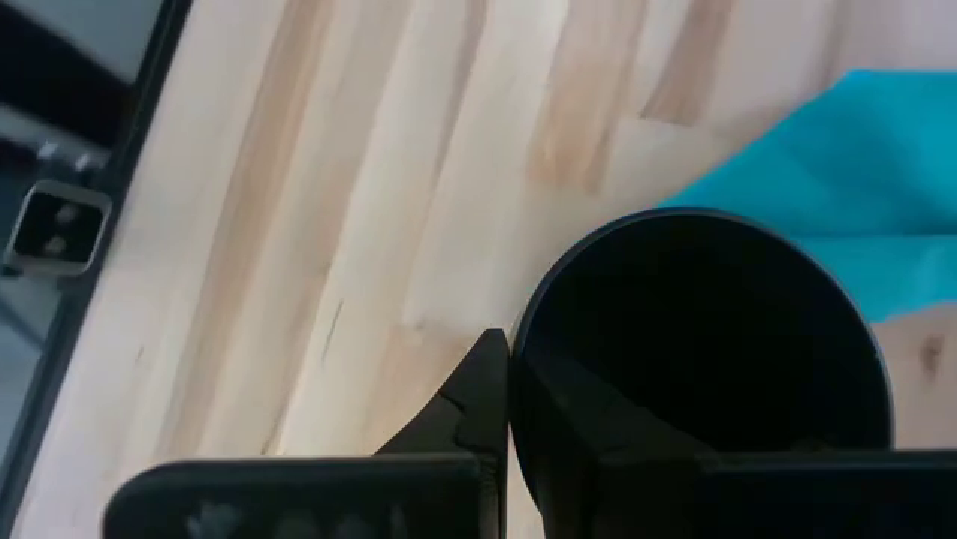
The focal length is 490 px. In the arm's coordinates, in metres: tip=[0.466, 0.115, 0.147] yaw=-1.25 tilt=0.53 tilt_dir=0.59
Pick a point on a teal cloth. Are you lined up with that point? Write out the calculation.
Teal cloth: pixel (845, 178)
Spot straight below the gripper: (540, 347)
Offset right in the picture: about 0.150 m
Offset up in the picture: about 0.081 m
Picture right, in the arm's axes = (cos(yaw), sin(yaw)) = (cos(-1.25), sin(-1.25)) = (0.315, -0.949)
Picture up, in the arm's axes = (-sin(yaw), cos(yaw)) = (0.949, 0.315)
Move = offset right * picture right + offset up * picture up = 0.150 * (0.315, -0.949) + 0.081 * (0.949, 0.315) = (0.124, -0.117) m
New position = tip + move = (0.466, 0.115) + (0.124, -0.117) = (0.590, -0.002) m
Distance to move = sqrt(0.124^2 + (-0.117)^2) = 0.170 m
Lined up (within 0.02 m)? 0.170 >= 0.02, so no
